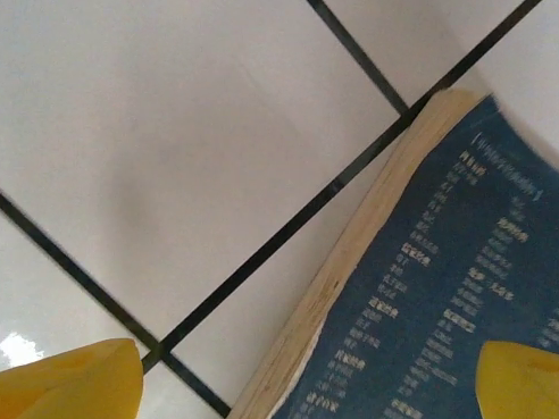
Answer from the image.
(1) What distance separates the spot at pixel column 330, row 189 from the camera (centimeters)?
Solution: 13.2cm.
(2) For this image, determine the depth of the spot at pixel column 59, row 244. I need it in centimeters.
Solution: 12.2cm.
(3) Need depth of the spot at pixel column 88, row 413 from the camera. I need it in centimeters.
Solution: 7.5cm.
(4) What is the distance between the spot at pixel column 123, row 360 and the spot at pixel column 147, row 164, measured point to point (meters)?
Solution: 0.055m.
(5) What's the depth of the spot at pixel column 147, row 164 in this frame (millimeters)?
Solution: 124mm.
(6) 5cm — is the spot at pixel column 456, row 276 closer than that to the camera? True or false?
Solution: False.
